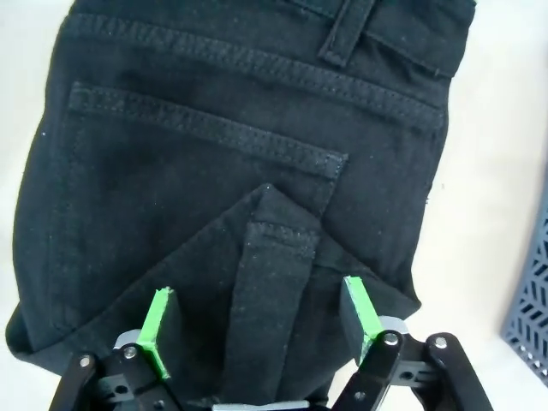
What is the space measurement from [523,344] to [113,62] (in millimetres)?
343

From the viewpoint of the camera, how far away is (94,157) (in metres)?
0.13

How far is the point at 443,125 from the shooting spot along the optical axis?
0.15 metres

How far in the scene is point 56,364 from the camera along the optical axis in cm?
12.3

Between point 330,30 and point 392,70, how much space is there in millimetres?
38

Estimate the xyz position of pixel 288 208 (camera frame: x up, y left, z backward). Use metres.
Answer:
(0.001, -0.007, -0.144)

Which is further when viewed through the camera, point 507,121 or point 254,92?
point 507,121

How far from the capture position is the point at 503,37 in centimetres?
15.4

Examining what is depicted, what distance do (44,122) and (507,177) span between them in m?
0.29

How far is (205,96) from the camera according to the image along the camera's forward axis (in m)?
0.14

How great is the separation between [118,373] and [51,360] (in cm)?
8.8

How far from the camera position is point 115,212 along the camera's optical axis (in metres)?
0.13

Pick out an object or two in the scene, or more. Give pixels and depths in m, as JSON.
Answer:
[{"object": "black garment", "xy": [232, 171], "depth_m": 0.143}]

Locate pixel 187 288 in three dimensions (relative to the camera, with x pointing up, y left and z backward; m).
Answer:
(-0.035, 0.039, -0.134)

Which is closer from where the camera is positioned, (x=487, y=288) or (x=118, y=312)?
(x=118, y=312)

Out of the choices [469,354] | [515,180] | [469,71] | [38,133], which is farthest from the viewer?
[469,354]

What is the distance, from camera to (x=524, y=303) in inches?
7.63

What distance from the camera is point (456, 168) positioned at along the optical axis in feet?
0.56
